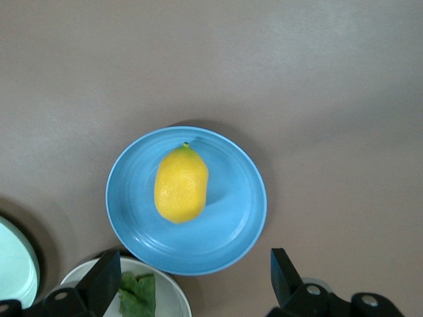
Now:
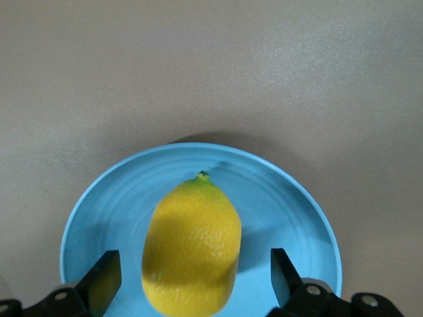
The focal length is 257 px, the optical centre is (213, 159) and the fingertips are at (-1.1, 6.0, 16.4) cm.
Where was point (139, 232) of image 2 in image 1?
[150, 181]
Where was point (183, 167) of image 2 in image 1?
[175, 141]
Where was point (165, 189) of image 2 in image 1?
[165, 154]
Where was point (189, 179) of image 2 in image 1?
[178, 147]
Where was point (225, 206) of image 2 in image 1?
[198, 160]
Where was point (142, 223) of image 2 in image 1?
[152, 175]
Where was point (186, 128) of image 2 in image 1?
[176, 117]
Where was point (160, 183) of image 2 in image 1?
[162, 151]
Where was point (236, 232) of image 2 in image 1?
[204, 173]
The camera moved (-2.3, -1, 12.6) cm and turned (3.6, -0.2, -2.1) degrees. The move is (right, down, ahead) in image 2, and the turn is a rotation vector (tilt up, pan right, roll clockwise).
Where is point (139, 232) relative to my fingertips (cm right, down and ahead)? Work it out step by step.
In image 1: (150, 181)
Lens distortion: small
Corrected for the turn = (150, 181) rotated by (-3.6, 0.2, 2.1) degrees = (149, 195)
Parallax in y = 195 − 232 = -37 px
Pixels from centre = 195 − 159 = 36 px
Depth = (focal length × move down − pixels from centre × move ahead) ÷ parallax = (257 × (-1) − 36 × 12.6) ÷ (-37) = (-257 − 453.6) ÷ (-37) = -710.6 ÷ (-37) = 19.2 cm
Right of the camera = (x − centre x) × depth ÷ focal length = (139 − 213) × 19.2 ÷ 257 = -5.5 cm
Down from the camera = (y − centre y) × depth ÷ focal length = (232 − 159) × 19.2 ÷ 257 = 5.5 cm
From the fingertips = (right, down, depth) − fingertips = (-5.5, 5.5, 19.2) − (-1.1, 6.0, 16.4) = (-4.4, -0.5, 2.8) cm
If I closed now, would that point be between the fingertips? no
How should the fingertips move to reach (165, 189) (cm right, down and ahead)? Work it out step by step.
In image 1: (165, 154)
Lens distortion: small
Corrected for the turn = (165, 154) rotated by (-3.6, 0.2, 2.1) degrees = (166, 168)
Parallax in y = 168 − 189 = -21 px
Pixels from centre = 168 − 159 = 9 px
Depth = (focal length × move down − pixels from centre × move ahead) ÷ parallax = (257 × (-1) − 9 × 12.6) ÷ (-21) = (-257 − 113.4) ÷ (-21) = -370.4 ÷ (-21) = 17.6 cm
Right of the camera = (x − centre x) × depth ÷ focal length = (165 − 213) × 17.6 ÷ 257 = -3.3 cm
Down from the camera = (y − centre y) × depth ÷ focal length = (189 − 159) × 17.6 ÷ 257 = 2.1 cm
From the fingertips = (right, down, depth) − fingertips = (-3.3, 2.1, 17.6) − (-1.1, 6.0, 16.4) = (-2.2, -3.9, 1.2) cm
If I closed now, would that point be between the fingertips? no
